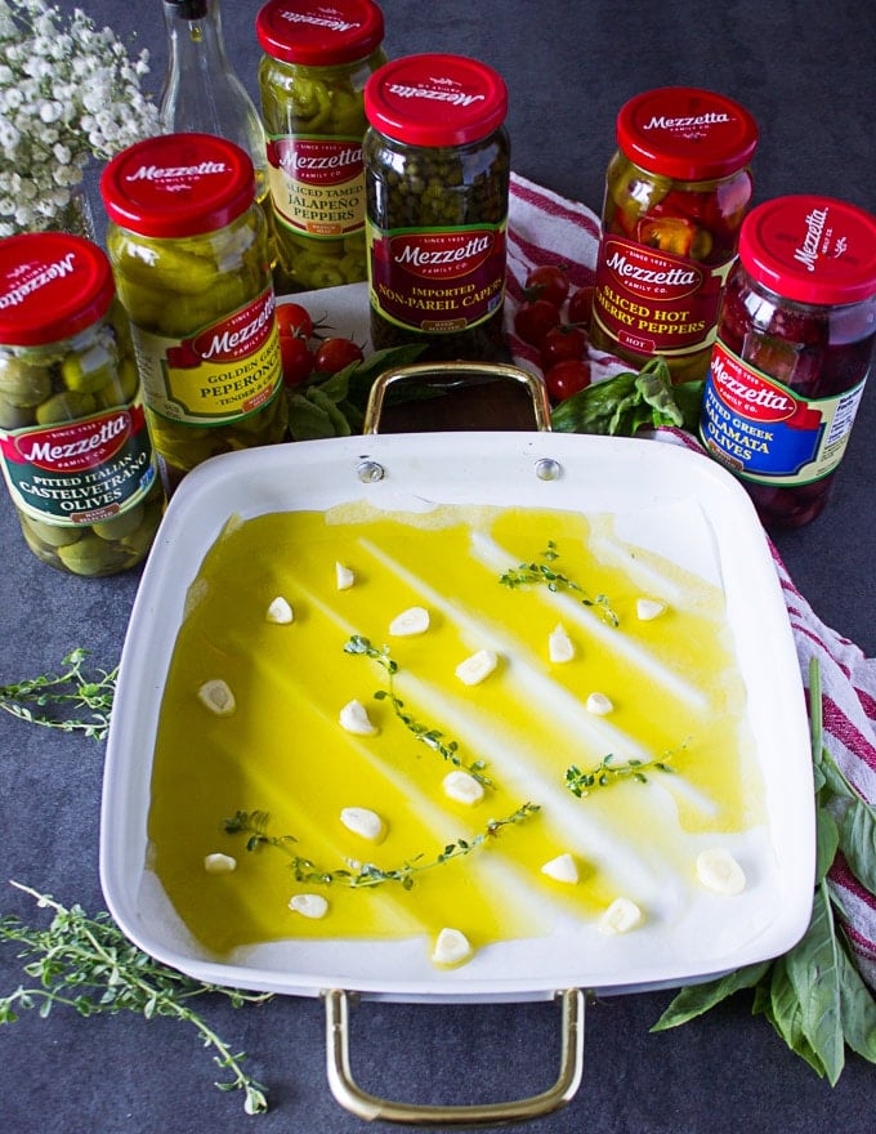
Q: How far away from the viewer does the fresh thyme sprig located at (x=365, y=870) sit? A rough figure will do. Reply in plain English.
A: Approximately 80 centimeters.
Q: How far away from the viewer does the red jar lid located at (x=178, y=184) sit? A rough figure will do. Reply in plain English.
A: Approximately 85 centimeters.
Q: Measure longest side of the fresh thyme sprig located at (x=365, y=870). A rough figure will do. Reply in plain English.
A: I'd put the fresh thyme sprig located at (x=365, y=870) at 13 centimeters.
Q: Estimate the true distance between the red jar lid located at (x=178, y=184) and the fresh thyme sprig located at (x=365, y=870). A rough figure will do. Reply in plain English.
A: Best guess: 32 centimeters.
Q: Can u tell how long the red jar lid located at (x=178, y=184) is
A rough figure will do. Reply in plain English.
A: Somewhere around 7 centimeters.
